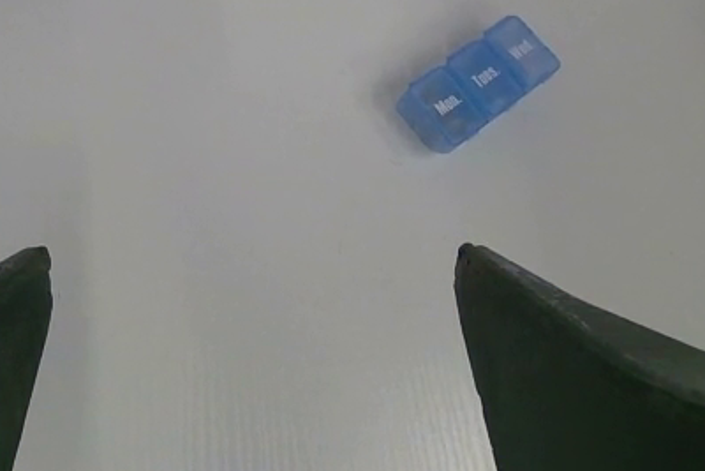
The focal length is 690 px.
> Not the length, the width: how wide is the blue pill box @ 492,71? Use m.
0.039
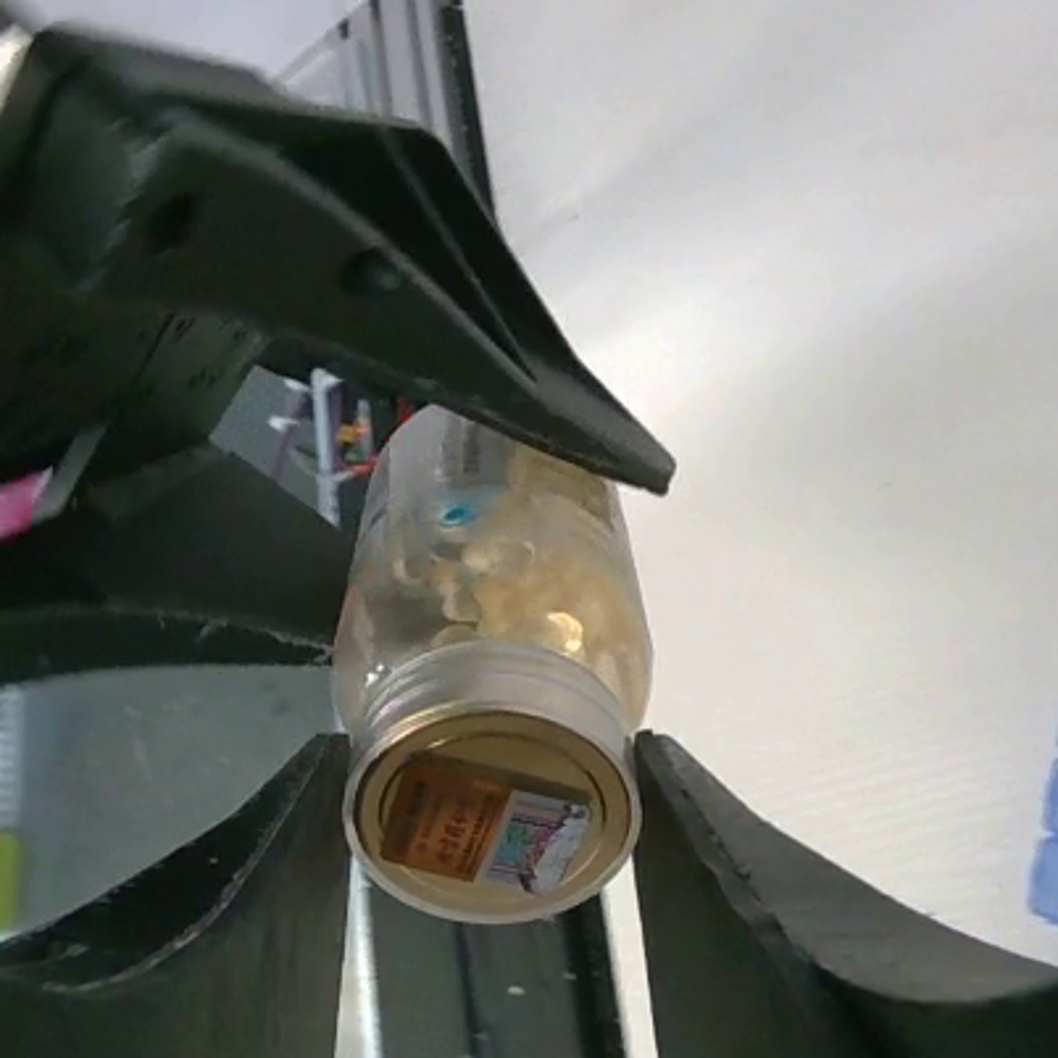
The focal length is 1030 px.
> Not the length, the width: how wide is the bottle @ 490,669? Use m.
0.048
